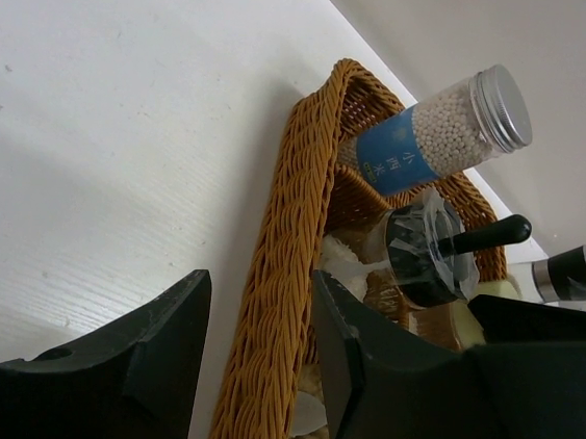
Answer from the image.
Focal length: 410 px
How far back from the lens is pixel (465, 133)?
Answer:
~27.3 cm
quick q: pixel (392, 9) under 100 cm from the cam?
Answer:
Yes
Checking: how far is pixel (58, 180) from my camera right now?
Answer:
~20.6 cm
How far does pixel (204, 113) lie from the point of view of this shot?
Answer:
~29.3 cm
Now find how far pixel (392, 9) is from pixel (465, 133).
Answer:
~32.5 cm
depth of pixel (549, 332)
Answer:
~24.1 cm
